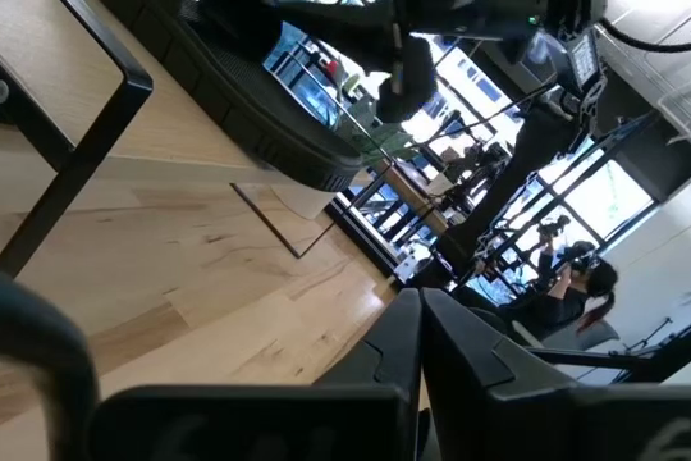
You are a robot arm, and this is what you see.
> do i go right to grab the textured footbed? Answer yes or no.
No
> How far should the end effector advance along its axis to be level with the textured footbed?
5.5 in
